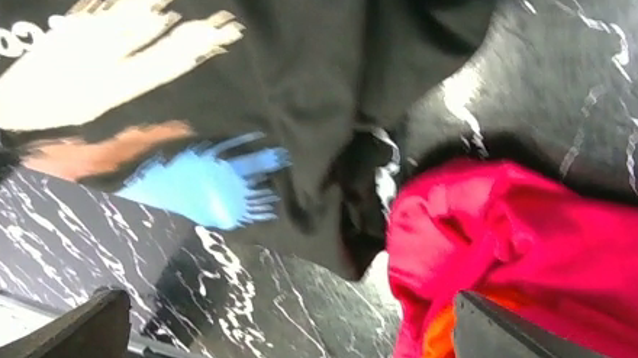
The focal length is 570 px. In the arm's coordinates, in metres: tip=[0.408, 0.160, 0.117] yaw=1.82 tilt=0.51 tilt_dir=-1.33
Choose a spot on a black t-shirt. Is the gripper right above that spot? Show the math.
Black t-shirt: at (274, 12)
Where the gripper would land: (403, 122)
Error right in the image ≈ -0.042 m
Error up in the image ≈ 0.037 m
Image right, in the arm's axes = (cos(yaw), sin(yaw)) = (cos(1.82), sin(1.82)) = (-0.247, 0.969)
Image up, in the arm's axes = (-sin(yaw), cos(yaw)) = (-0.969, -0.247)
Move = error right * image right + error up * image up = -0.042 * (-0.247, 0.969) + 0.037 * (-0.969, -0.247) = (-0.025, -0.050) m
Target = tip + move = (0.408, 0.160) + (-0.025, -0.050) = (0.383, 0.110) m
Distance to move = sqrt((-0.025)^2 + (-0.050)^2) = 0.056 m
Lined up (within 0.02 m)? 0.056 >= 0.02, so no
